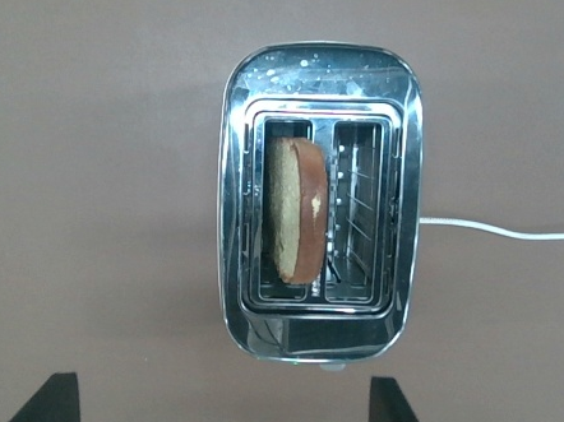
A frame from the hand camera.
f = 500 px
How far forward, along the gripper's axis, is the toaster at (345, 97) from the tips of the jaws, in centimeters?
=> Approx. 21.3 centimeters.
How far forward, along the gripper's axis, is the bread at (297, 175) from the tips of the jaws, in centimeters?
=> Approx. 17.7 centimeters.
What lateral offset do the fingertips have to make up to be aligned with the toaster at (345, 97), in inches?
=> My estimate is 2.9 inches to the right.
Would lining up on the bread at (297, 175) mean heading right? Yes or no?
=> Yes
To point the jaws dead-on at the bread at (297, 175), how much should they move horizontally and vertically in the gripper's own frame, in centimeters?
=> The gripper should go 3.6 centimeters to the right and 6.2 centimeters up.
